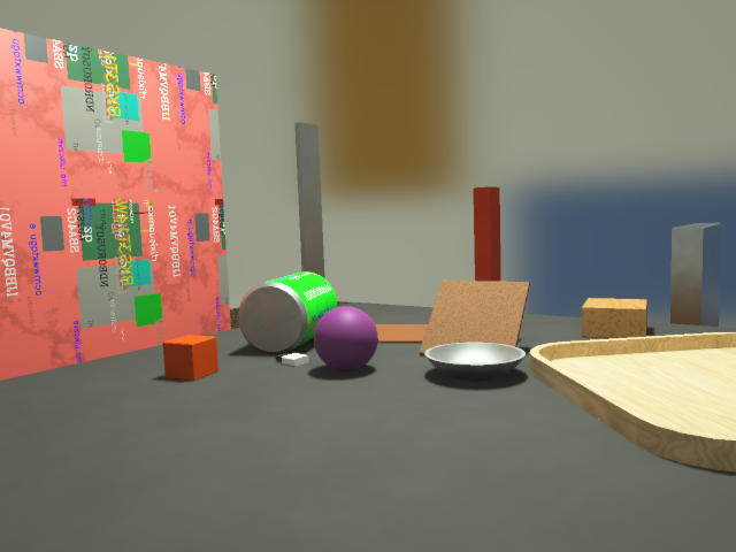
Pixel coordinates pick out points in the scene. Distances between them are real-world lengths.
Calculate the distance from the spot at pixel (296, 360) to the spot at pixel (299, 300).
about 64 mm
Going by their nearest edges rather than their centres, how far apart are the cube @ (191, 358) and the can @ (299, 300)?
about 61 mm
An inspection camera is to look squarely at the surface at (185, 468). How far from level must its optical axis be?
about 90 degrees
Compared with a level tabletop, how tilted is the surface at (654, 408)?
about 0 degrees
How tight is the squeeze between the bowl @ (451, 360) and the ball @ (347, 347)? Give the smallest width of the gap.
about 43 mm
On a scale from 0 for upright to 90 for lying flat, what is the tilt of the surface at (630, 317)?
about 0 degrees
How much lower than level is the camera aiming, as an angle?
about 6 degrees
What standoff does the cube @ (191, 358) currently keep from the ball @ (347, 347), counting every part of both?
about 89 mm
